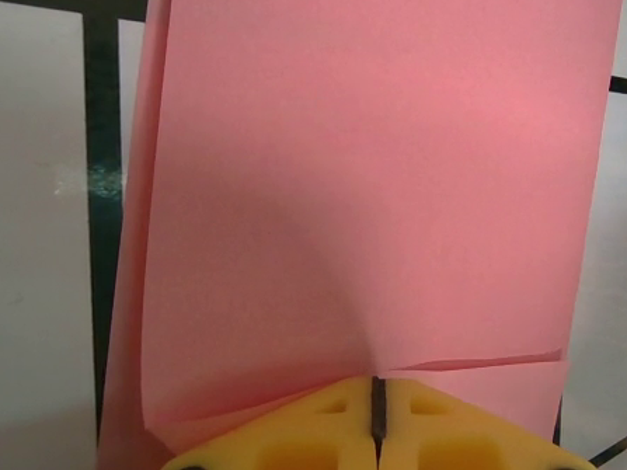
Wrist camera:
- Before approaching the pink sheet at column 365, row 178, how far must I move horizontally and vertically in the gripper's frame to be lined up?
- left by 0.2 centimetres and up by 3.5 centimetres
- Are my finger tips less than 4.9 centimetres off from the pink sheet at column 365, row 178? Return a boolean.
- true
